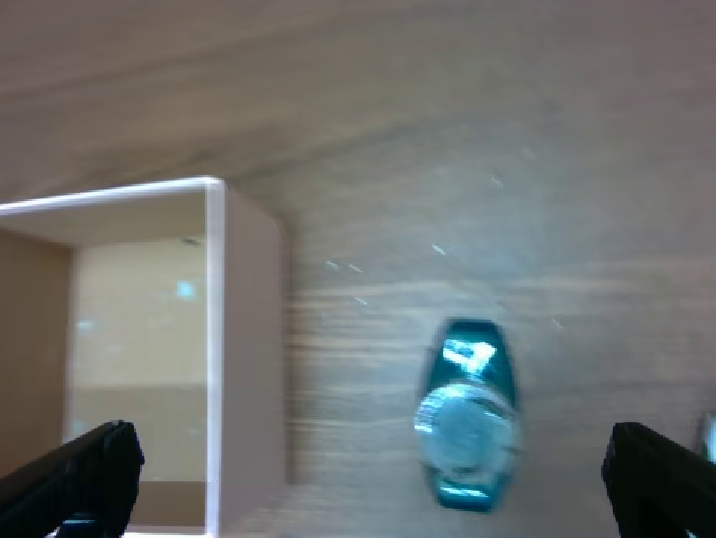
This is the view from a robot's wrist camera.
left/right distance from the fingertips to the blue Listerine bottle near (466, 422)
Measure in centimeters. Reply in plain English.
For the fingers to line up with the blue Listerine bottle near (466, 422), the hand should shift 3.1 cm to the right.

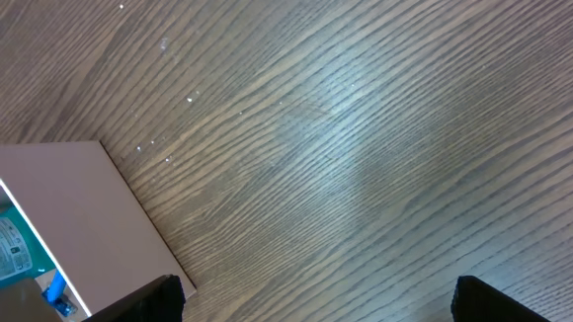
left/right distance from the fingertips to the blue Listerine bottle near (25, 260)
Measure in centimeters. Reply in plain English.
For the fingers to line up with the blue Listerine bottle near (25, 260), the hand should shift 28.1 cm to the left.

